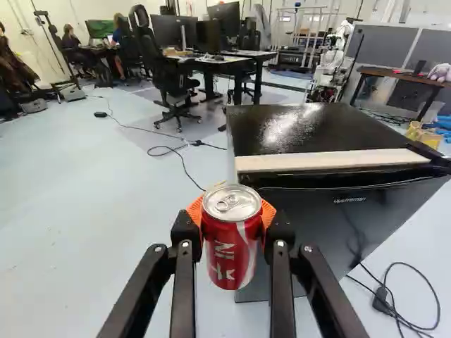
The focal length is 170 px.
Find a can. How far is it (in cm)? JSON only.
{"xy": [232, 210], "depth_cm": 14.7}
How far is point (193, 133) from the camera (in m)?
2.150
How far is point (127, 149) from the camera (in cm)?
184.3
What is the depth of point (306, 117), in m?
0.538
